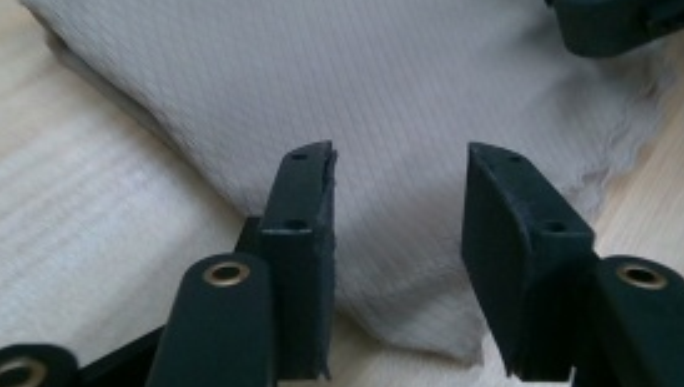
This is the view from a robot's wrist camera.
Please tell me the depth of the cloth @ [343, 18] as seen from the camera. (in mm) The depth is 156 mm.
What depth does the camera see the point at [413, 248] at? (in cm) Depth: 11.9 cm.
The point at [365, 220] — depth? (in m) 0.125 m, roughly.
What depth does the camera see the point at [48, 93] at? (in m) I'd say 0.129 m.
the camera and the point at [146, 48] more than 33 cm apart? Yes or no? no
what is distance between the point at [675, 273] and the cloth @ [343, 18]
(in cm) I get 11.4 cm.
